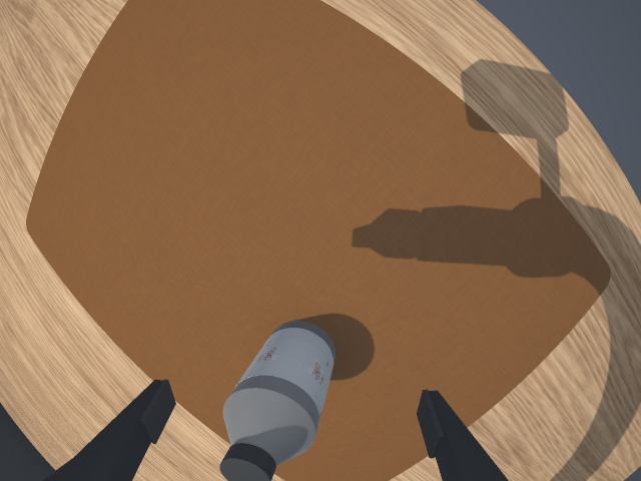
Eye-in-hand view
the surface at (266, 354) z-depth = 232mm
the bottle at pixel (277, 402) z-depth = 180mm
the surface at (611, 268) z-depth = 230mm
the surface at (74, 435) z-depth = 416mm
